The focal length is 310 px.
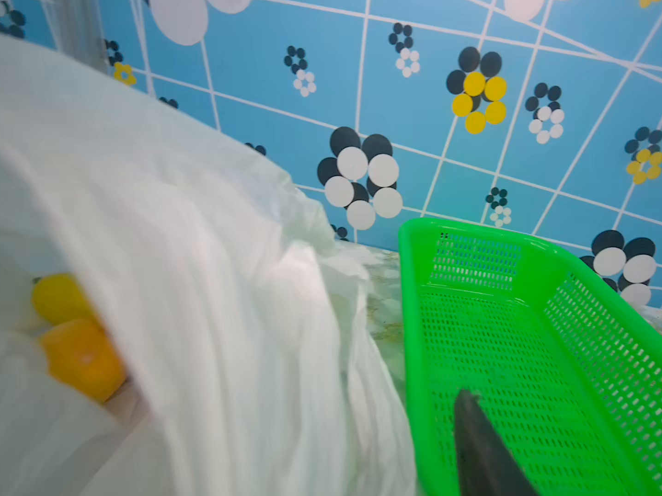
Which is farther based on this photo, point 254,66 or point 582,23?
point 254,66

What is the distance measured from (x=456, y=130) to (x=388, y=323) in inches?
12.32

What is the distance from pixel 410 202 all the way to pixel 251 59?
0.345 metres

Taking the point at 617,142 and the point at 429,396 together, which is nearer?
the point at 429,396

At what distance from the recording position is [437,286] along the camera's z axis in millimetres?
456

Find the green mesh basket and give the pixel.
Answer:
(407,296)

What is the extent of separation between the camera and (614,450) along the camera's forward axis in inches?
10.11

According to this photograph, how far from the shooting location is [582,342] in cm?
33.4

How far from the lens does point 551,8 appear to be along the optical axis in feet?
1.200

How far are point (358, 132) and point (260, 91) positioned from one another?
177 millimetres

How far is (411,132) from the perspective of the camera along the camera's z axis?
0.494 metres

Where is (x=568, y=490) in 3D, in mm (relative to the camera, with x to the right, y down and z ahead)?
(197, 191, 232)

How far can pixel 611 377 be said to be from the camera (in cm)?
28.7

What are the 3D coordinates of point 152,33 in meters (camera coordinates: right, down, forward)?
(-0.281, -0.326, 0.548)

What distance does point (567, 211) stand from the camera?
467mm

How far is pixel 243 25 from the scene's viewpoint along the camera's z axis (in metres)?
0.503

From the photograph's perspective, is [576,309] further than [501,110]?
No

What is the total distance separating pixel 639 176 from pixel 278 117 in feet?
2.007
